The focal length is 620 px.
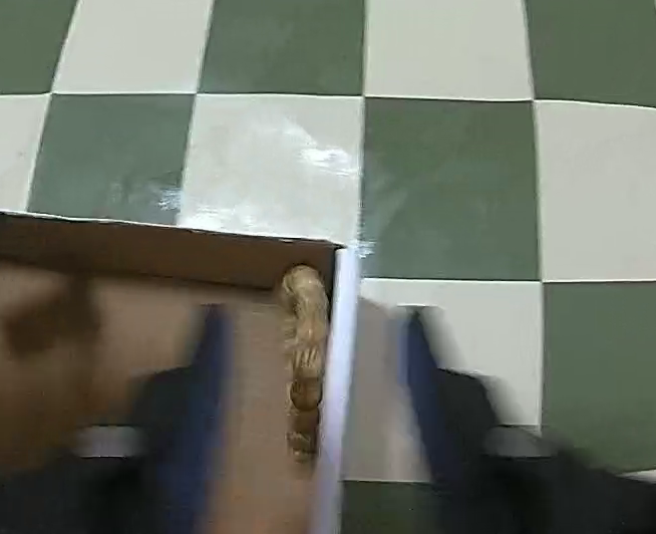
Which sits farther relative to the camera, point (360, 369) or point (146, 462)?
point (360, 369)

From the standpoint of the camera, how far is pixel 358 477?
0.233 metres

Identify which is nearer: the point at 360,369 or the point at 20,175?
the point at 360,369

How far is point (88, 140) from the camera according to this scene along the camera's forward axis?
0.882 feet

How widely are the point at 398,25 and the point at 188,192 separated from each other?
0.124 meters

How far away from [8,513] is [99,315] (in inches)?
7.19

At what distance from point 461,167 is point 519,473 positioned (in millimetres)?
189

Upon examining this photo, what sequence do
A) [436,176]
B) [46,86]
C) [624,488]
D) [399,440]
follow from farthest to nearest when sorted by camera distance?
[46,86] > [436,176] > [399,440] > [624,488]

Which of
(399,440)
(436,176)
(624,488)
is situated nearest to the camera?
(624,488)

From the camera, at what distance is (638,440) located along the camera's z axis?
0.227m

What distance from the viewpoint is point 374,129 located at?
0.261m

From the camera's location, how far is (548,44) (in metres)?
0.265

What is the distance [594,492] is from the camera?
76 mm

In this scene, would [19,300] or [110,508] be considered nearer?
[110,508]

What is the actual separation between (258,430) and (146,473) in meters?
0.154

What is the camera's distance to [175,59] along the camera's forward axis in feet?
0.902

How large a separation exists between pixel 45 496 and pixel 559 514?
68 mm

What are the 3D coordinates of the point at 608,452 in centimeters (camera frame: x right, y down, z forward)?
(11.3, 7.9, 22.7)

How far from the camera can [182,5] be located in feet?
0.923

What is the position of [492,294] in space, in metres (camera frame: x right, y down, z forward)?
(0.066, 0.012, 0.244)

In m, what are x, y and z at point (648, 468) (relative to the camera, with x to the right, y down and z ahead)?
(0.132, 0.088, 0.224)

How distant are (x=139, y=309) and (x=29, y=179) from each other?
0.087 m

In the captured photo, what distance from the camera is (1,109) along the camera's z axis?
276 millimetres
